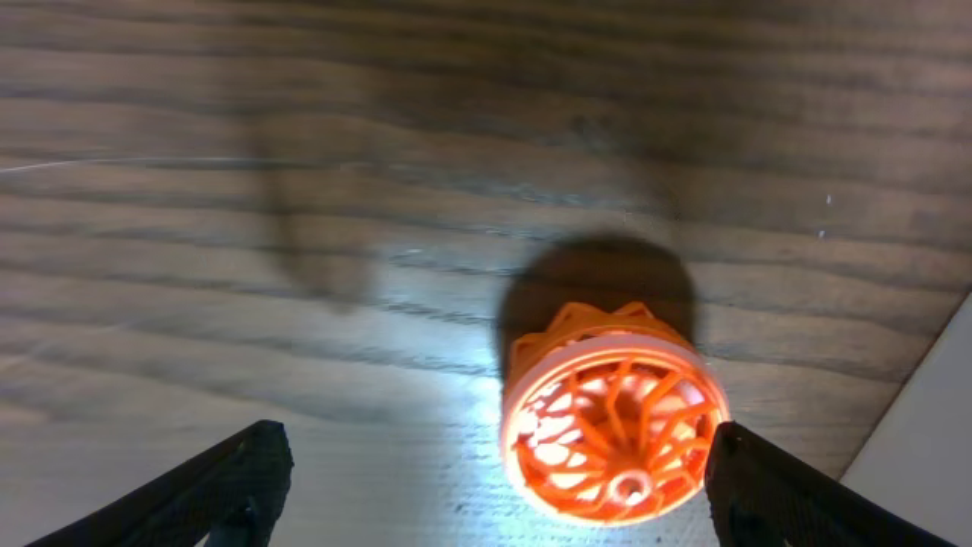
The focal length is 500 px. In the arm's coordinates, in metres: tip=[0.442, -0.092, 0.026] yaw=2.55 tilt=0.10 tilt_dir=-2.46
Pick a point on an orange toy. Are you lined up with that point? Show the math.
Orange toy: pixel (615, 411)
Going straight down, the gripper lands at: (482, 357)
Offset right in the picture ≈ 0.028 m
Offset up in the picture ≈ 0.001 m
Picture right, in the arm's axes = (cos(yaw), sin(yaw)) = (cos(2.55), sin(2.55)) = (-0.830, 0.558)
Picture up, in the arm's axes = (-sin(yaw), cos(yaw)) = (-0.558, -0.830)
Move = offset right × picture right + offset up × picture up = 0.028 × (-0.830, 0.558) + 0.001 × (-0.558, -0.830) = (-0.024, 0.015) m
Target = tip + move = (0.442, -0.092) + (-0.024, 0.015) = (0.418, -0.077) m
Length of the move = √((-0.024)² + 0.015²) = 0.028 m
Lined up (within 0.02 m)? 0.028 ≥ 0.02, so no
